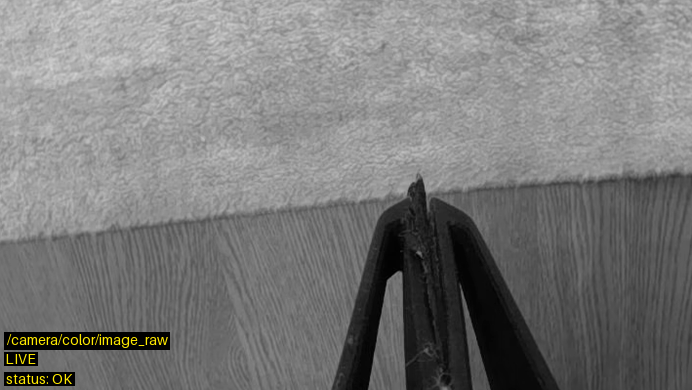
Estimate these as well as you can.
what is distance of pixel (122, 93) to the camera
About 47 cm.
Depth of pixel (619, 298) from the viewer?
Its depth is about 51 cm.
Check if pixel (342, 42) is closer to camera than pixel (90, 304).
yes
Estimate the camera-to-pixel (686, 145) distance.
Estimated at 44 cm.
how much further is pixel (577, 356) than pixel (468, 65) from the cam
Roughly 8 cm.
